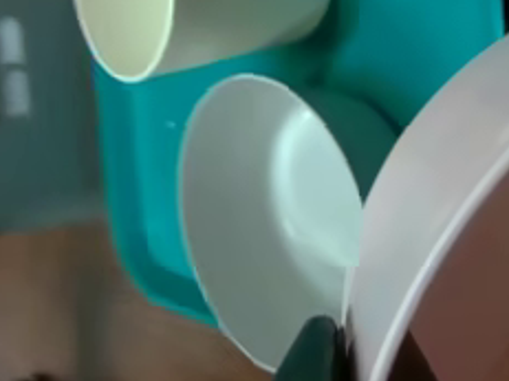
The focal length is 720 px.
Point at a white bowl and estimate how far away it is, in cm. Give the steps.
Pixel: (283, 153)
Edge pixels: (229, 336), (301, 96)
Apparent span = √((301 - 229)² + (336 - 96)²) = 251 px
Physical span ≈ 10.8 cm
Depth = focal length · physical span / apparent span = 720 · 10.8 / 251 = 31.0 cm
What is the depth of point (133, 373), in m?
0.495
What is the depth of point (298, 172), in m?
0.327
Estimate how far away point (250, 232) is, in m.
0.330
